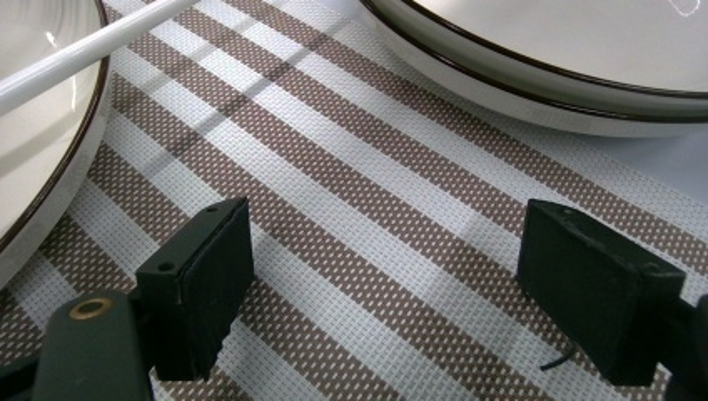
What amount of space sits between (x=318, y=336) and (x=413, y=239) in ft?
0.125

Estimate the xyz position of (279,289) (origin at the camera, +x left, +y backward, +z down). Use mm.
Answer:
(20, -99, 24)

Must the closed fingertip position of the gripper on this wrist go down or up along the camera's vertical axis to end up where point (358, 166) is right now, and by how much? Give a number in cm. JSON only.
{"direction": "up", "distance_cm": 1.9}

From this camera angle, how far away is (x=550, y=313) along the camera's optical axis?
76mm

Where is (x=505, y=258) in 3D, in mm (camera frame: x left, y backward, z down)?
(-44, -104, 17)

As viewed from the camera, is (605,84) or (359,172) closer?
(605,84)

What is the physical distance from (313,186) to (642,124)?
90 mm

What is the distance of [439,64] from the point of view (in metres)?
0.100

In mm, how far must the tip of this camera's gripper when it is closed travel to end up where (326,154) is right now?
30

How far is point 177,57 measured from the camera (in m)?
0.142

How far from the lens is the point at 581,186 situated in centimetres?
11.7

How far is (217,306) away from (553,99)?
0.092m

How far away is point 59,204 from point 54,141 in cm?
4.4

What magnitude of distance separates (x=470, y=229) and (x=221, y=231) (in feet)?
0.235

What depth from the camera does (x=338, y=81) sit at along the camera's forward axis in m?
0.137

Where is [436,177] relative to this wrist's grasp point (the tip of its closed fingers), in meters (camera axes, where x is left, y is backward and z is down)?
(-0.017, -0.004, -0.015)

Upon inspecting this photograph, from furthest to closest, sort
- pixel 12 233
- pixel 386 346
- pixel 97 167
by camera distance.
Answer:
pixel 97 167 → pixel 386 346 → pixel 12 233

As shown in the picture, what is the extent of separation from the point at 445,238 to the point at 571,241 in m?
0.041

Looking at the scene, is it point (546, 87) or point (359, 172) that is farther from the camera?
point (359, 172)

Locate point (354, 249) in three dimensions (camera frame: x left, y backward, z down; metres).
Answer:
(0.000, -0.105, 0.014)

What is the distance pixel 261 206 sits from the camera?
11.1cm

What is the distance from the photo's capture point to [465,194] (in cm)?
11.4

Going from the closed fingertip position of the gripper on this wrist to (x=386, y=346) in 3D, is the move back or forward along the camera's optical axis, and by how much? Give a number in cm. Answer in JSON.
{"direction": "back", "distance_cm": 2.1}

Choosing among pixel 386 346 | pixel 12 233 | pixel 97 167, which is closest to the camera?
pixel 12 233

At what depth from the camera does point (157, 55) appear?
14.2 centimetres

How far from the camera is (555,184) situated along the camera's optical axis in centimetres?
11.7

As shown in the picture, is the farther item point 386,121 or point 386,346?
point 386,121
